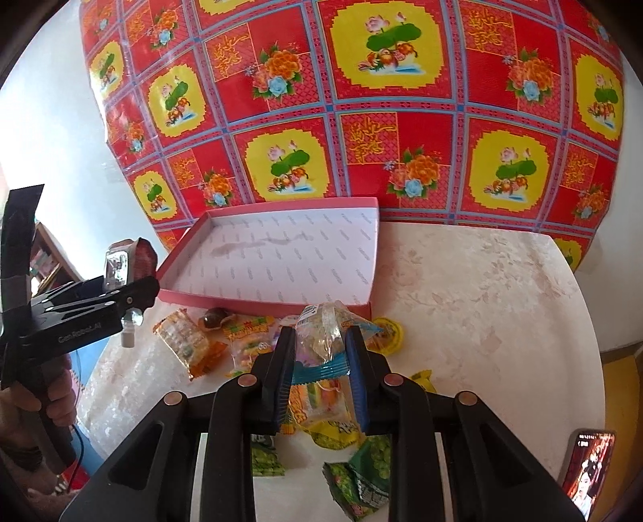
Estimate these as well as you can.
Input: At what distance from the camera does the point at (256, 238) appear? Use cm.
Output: Depth: 33.8 cm.
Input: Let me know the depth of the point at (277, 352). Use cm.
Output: Depth: 9.1 cm.
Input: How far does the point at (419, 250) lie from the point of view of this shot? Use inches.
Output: Close to 10.6 in.
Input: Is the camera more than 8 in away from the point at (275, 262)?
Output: Yes
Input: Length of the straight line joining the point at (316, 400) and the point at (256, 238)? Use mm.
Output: Around 245 mm, point to point.
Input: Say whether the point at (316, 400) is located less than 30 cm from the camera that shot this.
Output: Yes
